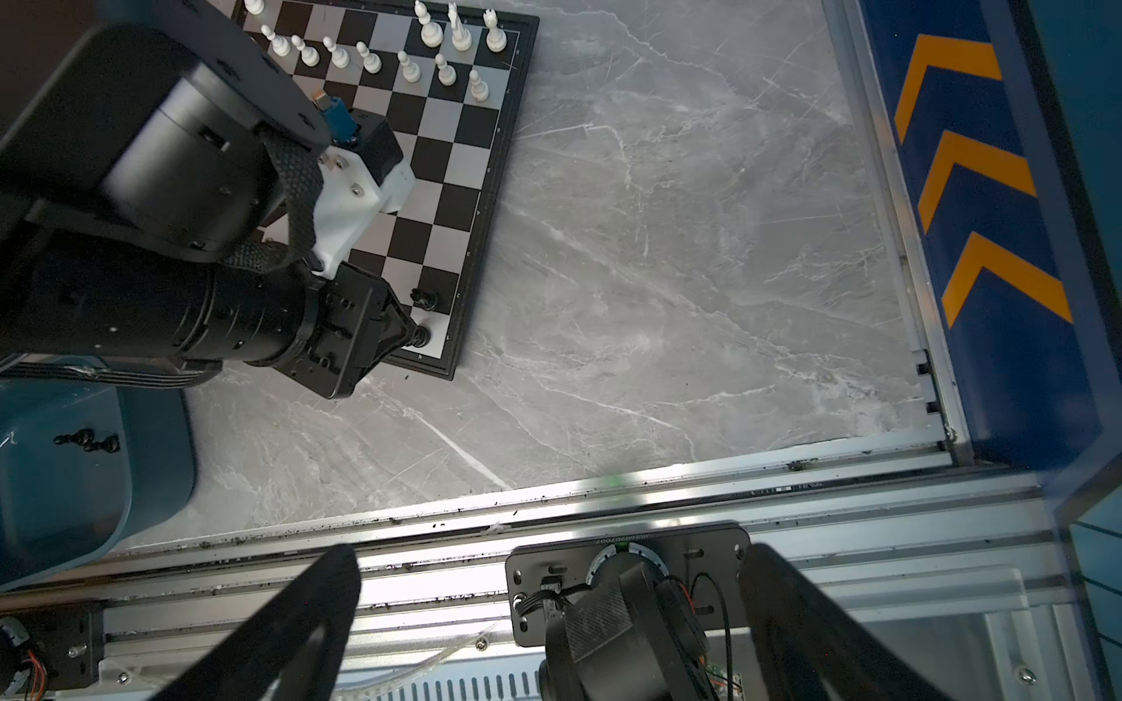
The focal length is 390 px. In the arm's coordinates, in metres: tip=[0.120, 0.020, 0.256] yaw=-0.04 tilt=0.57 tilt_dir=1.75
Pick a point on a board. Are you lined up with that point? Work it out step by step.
Board: at (422, 246)
Where the gripper would land: (584, 428)
Error right in the image ≈ -0.140 m
Error up in the image ≈ 0.152 m
Image right, in the arm's axes = (cos(yaw), sin(yaw)) = (cos(-0.04), sin(-0.04)) = (0.999, -0.040)
Image up, in the arm's axes = (-sin(yaw), cos(yaw)) = (0.040, 0.999)
Move = error right × image right + error up × image up = -0.140 × (0.999, -0.040) + 0.152 × (0.040, 0.999) = (-0.134, 0.157) m
Target = tip + move = (0.120, 0.020) + (-0.134, 0.157) = (-0.014, 0.177) m
Distance to move = √((-0.134)² + 0.157²) = 0.206 m
Lined up (within 0.02 m)? 0.206 ≥ 0.02, so no
